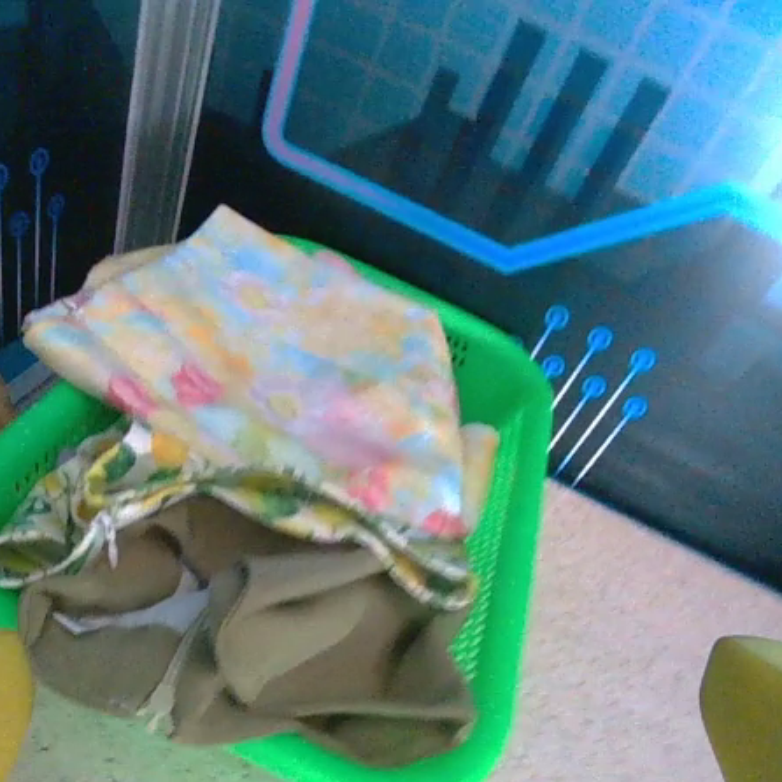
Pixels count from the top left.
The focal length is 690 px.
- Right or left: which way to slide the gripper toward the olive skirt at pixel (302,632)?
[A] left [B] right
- [A]
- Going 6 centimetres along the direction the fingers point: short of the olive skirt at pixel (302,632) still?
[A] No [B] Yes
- [B]
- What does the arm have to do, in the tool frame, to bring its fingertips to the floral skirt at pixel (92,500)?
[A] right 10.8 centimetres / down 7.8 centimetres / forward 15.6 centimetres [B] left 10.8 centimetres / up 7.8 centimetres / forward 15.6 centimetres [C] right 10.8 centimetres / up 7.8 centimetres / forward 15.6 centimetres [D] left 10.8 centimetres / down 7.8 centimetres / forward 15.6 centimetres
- [D]
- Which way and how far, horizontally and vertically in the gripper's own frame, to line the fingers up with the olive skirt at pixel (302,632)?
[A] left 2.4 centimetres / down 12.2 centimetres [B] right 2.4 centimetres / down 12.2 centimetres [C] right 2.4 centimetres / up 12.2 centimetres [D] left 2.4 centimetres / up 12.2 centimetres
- [A]
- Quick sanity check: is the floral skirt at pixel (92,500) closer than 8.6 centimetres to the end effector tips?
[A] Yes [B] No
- [B]
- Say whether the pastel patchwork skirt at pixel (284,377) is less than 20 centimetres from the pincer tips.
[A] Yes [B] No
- [B]
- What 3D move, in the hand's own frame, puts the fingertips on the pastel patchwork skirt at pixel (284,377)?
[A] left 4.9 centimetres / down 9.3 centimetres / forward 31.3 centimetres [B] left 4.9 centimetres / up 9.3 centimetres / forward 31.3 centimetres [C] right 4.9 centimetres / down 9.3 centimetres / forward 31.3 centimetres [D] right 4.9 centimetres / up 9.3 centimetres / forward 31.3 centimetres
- [A]
